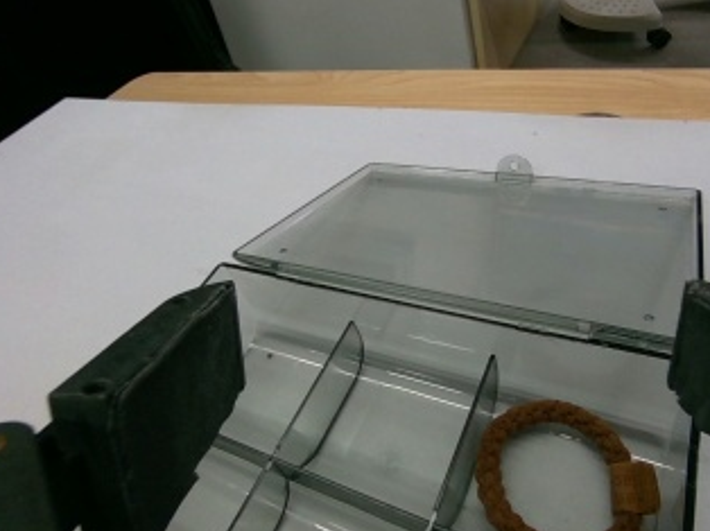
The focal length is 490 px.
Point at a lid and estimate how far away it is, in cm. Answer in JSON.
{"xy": [561, 256], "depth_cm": 22.8}
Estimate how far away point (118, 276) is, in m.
0.295
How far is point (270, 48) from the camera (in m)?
1.581
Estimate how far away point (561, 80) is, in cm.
37.8
